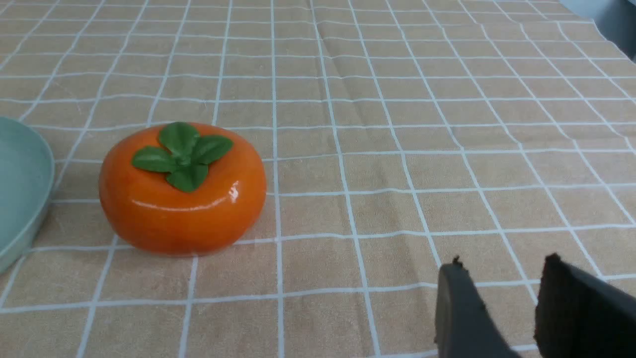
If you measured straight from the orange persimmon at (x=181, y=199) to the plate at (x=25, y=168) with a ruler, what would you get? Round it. 15 cm
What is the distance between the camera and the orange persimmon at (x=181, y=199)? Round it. 23 cm
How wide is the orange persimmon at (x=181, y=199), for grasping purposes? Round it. 9 cm
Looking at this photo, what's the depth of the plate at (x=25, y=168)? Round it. 30 cm
